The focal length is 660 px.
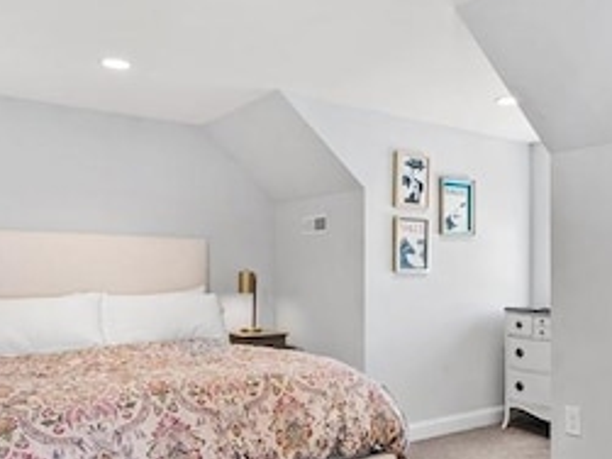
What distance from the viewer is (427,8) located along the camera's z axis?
2.72 metres

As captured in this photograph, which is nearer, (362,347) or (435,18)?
(435,18)

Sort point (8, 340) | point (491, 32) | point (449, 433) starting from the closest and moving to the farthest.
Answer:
point (491, 32), point (8, 340), point (449, 433)

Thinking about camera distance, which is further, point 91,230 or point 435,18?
point 91,230

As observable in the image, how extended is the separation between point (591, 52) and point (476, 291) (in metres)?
2.59

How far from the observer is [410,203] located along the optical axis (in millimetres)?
4416

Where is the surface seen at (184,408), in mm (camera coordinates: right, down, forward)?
(-423, 654, 2403)

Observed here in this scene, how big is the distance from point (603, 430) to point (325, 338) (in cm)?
225

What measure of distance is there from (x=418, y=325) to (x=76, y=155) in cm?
245

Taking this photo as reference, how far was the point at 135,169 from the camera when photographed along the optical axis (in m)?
4.64

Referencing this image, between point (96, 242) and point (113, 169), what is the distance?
514 mm

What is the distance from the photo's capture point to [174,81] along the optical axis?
3899 mm

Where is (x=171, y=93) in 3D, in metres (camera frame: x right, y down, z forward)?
(-0.75, -0.77, 4.14)

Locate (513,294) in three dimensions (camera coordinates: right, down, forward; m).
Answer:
(1.62, 0.51, 4.92)

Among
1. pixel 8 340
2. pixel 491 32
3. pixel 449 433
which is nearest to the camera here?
pixel 491 32

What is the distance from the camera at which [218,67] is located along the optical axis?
361 centimetres

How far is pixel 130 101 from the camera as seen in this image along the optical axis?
4.33m

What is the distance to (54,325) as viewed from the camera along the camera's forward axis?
12.6 feet

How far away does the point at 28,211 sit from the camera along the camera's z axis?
4.29 meters

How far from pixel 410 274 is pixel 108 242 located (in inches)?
76.7

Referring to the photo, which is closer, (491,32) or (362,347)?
(491,32)

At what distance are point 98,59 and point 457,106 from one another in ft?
6.69

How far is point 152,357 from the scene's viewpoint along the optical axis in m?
3.29
